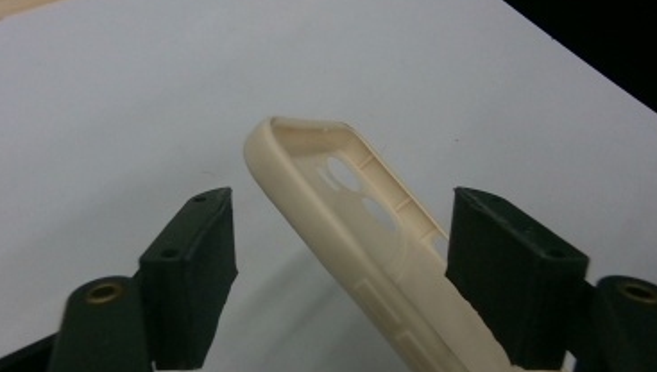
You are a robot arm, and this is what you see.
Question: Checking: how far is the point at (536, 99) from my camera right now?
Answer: 34.3 cm

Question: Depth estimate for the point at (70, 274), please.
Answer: 18.1 cm

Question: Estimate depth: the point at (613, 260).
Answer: 28.4 cm

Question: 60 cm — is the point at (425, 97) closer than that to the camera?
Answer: yes

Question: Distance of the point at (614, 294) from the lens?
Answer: 6.5 cm

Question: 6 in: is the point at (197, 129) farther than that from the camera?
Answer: yes

